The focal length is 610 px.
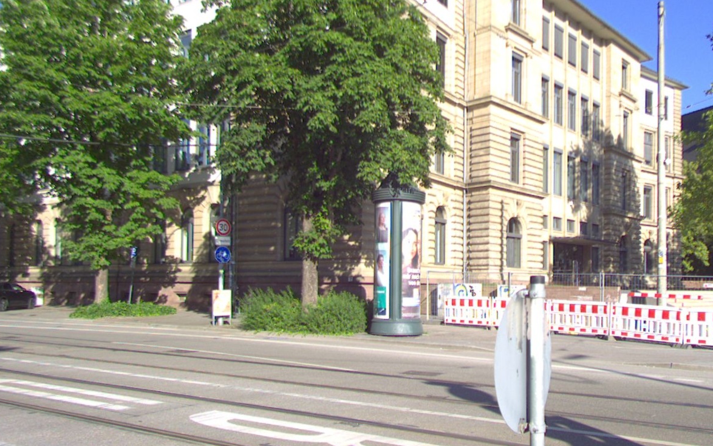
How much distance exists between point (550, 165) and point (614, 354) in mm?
25579

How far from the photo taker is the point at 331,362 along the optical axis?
12078 mm

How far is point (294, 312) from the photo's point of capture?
66.5 ft

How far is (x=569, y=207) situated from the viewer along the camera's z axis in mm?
39377

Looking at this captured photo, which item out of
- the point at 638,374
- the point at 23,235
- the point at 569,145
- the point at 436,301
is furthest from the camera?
the point at 23,235

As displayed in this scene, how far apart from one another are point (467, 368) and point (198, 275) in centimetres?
2336

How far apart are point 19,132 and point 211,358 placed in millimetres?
17723

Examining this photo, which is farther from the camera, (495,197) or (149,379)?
(495,197)

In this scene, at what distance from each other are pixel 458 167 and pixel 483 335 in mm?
15423

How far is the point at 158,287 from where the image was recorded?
33924 millimetres

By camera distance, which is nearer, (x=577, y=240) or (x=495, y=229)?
(x=495, y=229)

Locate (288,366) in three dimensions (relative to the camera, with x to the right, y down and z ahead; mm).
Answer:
(-1249, 2597, 11363)

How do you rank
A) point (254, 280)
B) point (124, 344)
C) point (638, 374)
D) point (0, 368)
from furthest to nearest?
point (254, 280) → point (124, 344) → point (0, 368) → point (638, 374)

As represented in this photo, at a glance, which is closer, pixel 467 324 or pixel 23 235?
pixel 467 324

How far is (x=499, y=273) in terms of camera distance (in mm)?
32398

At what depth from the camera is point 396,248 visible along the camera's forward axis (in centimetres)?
1814

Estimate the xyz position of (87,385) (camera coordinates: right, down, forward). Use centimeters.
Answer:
(-400, 239, 950)

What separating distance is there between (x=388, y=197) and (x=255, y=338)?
5.85 meters

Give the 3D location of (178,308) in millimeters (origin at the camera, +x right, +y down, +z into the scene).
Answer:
(-9167, 4352, 32627)

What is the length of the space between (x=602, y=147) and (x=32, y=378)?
132 feet

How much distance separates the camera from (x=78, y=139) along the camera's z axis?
1007 inches

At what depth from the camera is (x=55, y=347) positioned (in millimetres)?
15338

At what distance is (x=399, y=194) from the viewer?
1828cm
